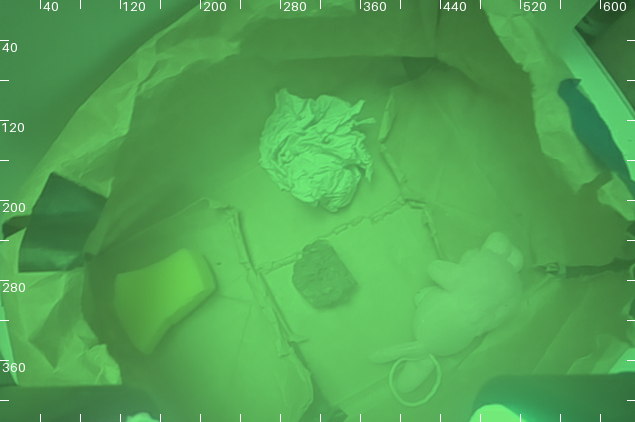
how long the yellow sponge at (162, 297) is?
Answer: The actual length of the yellow sponge at (162, 297) is close to 6.0 centimeters.
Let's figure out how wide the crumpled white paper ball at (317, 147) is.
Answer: In reality, the crumpled white paper ball at (317, 147) is 6.8 centimeters wide.
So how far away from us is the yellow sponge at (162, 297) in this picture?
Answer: Measured from the camera, the yellow sponge at (162, 297) is 21.8 centimeters away.
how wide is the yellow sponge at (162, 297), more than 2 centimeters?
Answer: yes
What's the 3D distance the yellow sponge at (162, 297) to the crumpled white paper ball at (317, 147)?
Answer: Measured point to point, the yellow sponge at (162, 297) and the crumpled white paper ball at (317, 147) are 11.7 centimeters apart.
